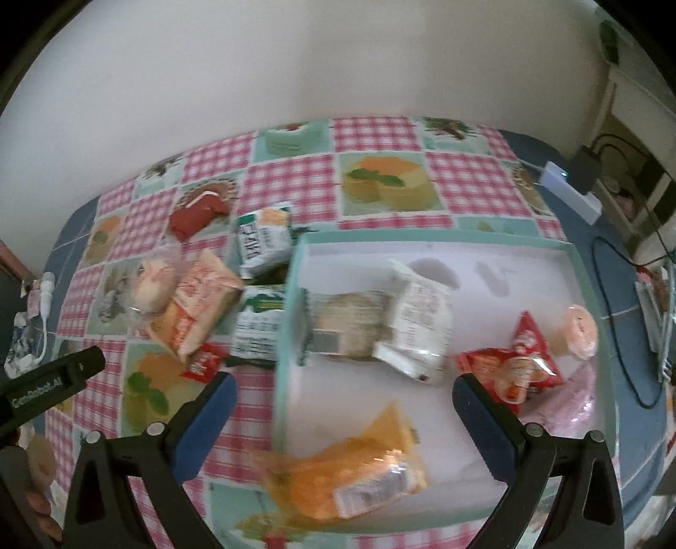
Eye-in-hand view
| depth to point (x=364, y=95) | 332 mm |
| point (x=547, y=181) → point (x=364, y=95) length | 323 mm |
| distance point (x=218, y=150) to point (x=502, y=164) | 441 mm |
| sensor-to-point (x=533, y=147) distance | 336 mm |
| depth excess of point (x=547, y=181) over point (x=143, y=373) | 73 mm |
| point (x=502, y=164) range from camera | 298 mm |
